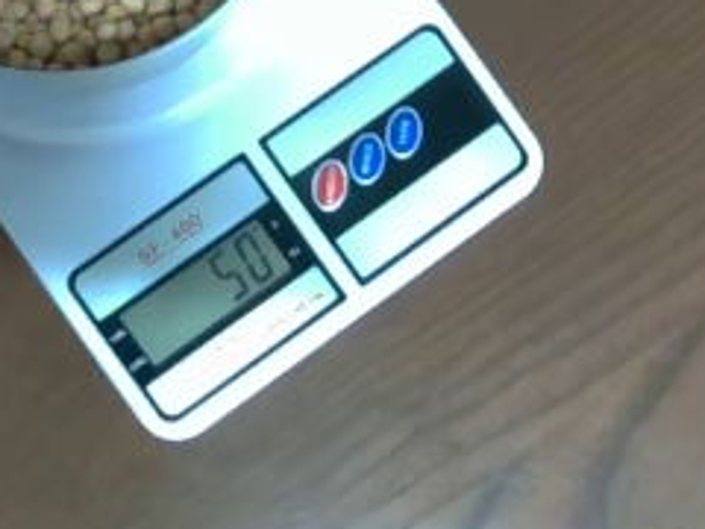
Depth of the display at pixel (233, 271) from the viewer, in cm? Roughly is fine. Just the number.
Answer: 29
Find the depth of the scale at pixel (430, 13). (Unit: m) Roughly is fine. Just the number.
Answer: 0.31
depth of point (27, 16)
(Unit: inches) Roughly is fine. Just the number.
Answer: 10
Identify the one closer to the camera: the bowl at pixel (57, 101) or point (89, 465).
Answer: bowl at pixel (57, 101)
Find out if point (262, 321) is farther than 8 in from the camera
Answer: yes
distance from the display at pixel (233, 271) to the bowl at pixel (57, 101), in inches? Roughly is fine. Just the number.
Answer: 3
